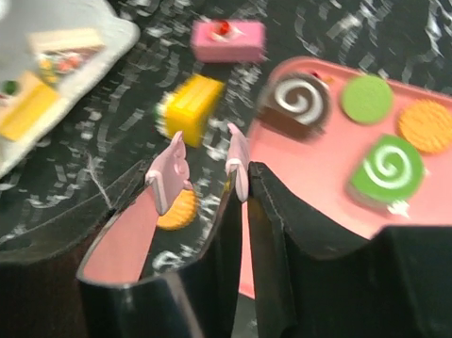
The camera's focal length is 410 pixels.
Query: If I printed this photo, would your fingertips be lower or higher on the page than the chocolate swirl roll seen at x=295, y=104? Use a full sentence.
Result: The fingertips are lower in the photo.
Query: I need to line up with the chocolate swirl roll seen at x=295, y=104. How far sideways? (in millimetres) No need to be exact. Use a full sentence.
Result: Measured left/right from the fingertips, the chocolate swirl roll seen at x=295, y=104 sits 73 millimetres to the right.
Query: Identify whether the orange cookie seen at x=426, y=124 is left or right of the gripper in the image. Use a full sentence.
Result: To center on the orange cookie seen at x=426, y=124, the arm must translate right.
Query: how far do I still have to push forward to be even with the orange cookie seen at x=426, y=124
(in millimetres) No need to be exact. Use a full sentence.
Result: Along where the gripper points, the separation between its tips and the orange cookie seen at x=426, y=124 is 141 millimetres.
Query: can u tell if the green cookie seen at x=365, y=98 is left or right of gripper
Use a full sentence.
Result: Aligning the TCP with the green cookie seen at x=365, y=98 requires a shift to the right.
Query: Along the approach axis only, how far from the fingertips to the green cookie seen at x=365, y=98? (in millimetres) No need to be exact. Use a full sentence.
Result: The approach depth from the fingertips to the green cookie seen at x=365, y=98 is about 168 millimetres.
